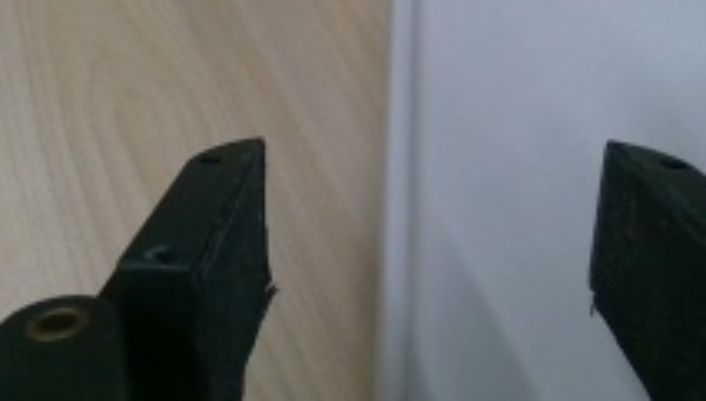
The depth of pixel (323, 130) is 0.18 m.
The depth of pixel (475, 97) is 0.15 m.
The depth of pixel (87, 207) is 0.17 m.
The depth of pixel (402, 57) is 0.16 m.
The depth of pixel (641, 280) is 0.09 m.
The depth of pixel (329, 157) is 0.17 m.
